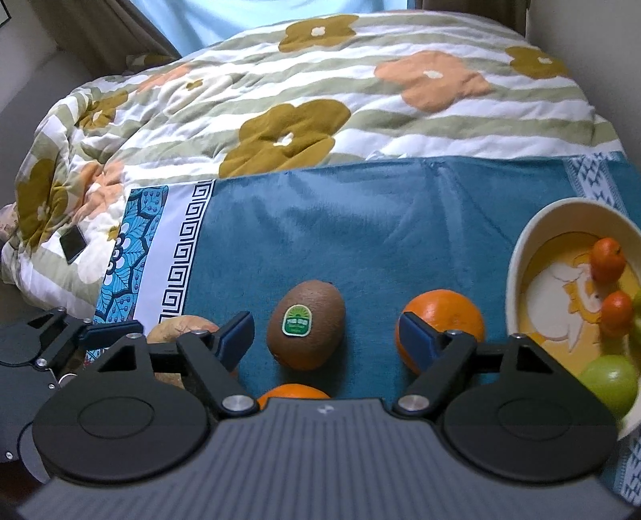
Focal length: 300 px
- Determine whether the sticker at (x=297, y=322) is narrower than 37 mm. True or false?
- True.
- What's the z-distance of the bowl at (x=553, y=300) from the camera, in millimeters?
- 186 mm.
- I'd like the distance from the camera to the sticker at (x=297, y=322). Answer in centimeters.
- 19 cm.
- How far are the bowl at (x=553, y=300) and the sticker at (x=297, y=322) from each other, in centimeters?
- 20 cm.
